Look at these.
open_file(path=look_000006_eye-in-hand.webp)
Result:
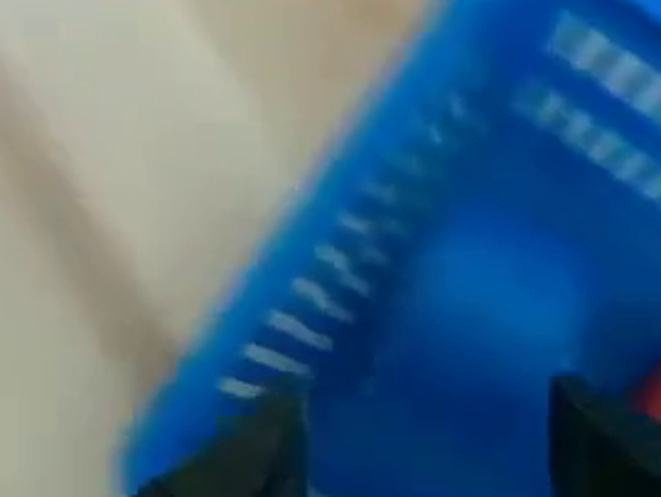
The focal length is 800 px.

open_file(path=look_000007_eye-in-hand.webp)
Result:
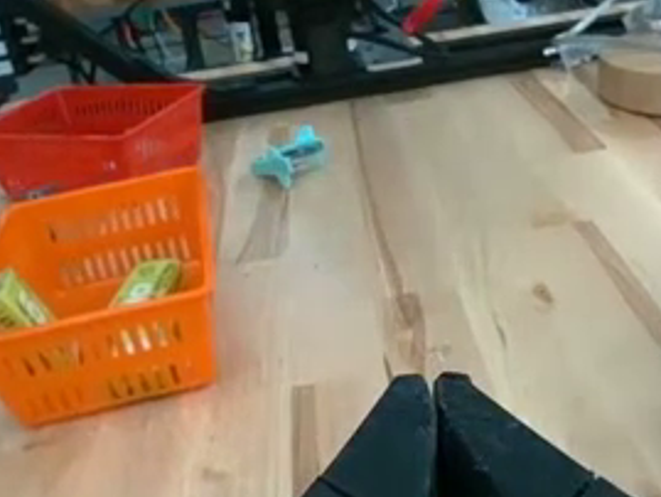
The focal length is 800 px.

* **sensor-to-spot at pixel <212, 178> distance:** 24.0 inches
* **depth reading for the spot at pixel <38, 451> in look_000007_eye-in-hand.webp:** 13.9 inches
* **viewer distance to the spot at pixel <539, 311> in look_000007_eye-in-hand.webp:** 15.1 inches
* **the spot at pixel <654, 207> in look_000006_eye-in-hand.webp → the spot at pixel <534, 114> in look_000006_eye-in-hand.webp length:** 1.3 inches
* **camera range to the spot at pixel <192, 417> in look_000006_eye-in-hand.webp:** 4.9 inches
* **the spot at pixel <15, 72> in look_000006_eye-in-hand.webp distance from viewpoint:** 7.7 inches
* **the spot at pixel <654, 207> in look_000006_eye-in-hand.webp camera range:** 6.8 inches
